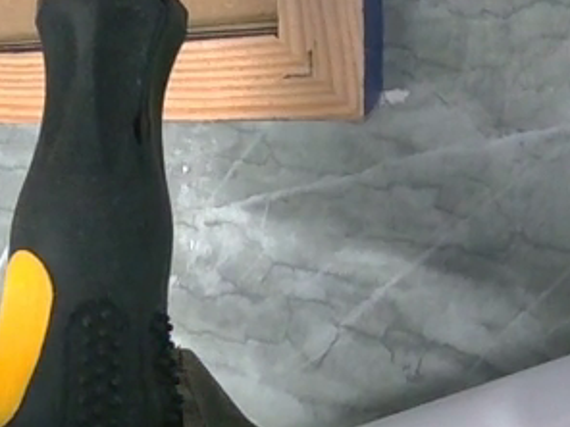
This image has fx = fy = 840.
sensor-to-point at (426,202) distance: 7 in
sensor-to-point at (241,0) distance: 6 in
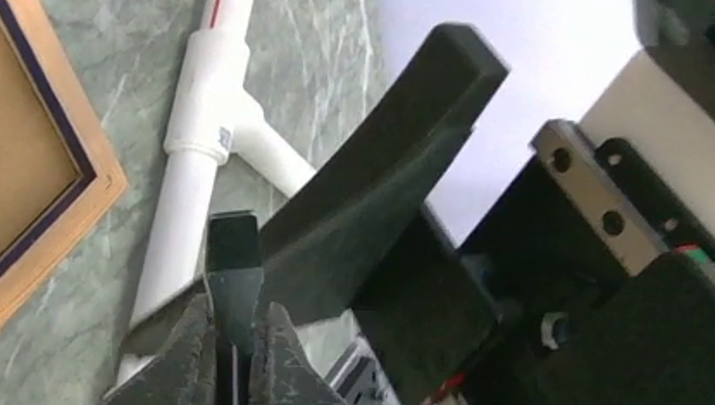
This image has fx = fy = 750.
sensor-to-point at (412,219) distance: 9 in
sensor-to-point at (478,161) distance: 29 in
